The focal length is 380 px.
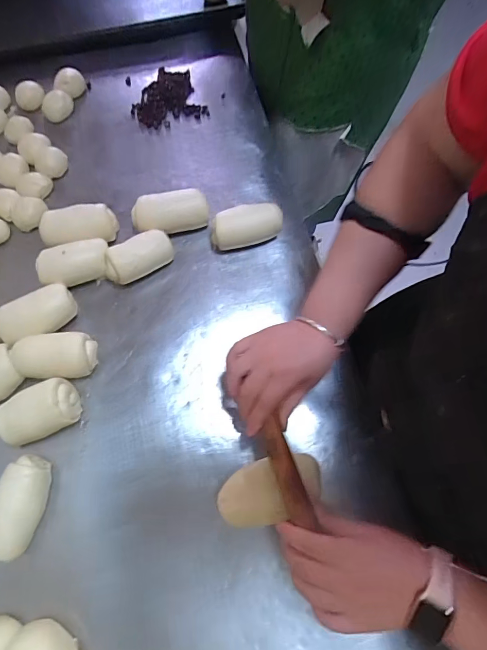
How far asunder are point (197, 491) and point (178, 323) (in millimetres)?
212

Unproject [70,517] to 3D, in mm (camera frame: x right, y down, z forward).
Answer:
(-200, 222, 406)

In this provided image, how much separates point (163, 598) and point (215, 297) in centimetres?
36.1

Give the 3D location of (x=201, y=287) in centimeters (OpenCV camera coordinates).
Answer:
(-6.0, -5.0, 52.4)

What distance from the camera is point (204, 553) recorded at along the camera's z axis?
40.0cm

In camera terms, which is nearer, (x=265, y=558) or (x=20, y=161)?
(x=265, y=558)

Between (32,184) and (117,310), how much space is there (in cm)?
24.5

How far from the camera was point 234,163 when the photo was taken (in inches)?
24.54

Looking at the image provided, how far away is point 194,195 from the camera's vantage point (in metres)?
0.542

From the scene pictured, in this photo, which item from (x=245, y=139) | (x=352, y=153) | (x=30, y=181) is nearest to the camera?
(x=30, y=181)

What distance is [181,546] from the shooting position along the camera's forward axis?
40.0cm

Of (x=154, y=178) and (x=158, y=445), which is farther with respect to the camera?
(x=154, y=178)

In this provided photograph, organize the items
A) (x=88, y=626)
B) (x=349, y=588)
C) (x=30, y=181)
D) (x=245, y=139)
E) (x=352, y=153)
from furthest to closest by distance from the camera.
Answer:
(x=352, y=153), (x=245, y=139), (x=30, y=181), (x=88, y=626), (x=349, y=588)

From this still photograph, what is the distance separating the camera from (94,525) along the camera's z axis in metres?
0.403

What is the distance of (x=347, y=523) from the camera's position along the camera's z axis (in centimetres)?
36.2

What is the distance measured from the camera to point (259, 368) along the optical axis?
389mm

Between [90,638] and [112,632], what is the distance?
0.024m

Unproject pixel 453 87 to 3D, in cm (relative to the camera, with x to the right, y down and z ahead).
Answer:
(15.0, -17.0, 29.9)

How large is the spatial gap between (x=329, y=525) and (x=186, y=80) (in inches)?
27.93

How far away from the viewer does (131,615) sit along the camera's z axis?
1.213 feet

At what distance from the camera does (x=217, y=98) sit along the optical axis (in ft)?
2.182

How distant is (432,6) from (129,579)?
2.877 ft

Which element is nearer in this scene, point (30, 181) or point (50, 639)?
point (50, 639)
